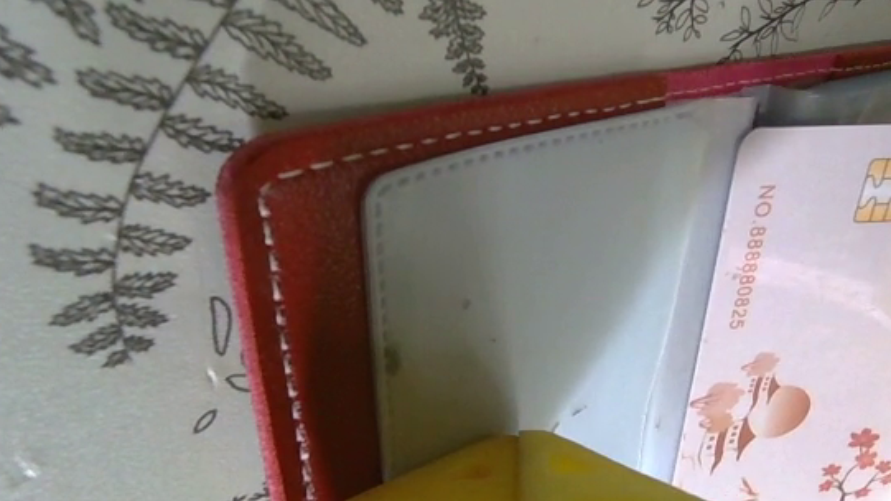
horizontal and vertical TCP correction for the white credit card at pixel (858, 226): 5.6 cm right, then 2.7 cm up.
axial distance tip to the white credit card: 2.6 cm.
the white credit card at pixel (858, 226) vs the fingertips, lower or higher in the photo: Higher.
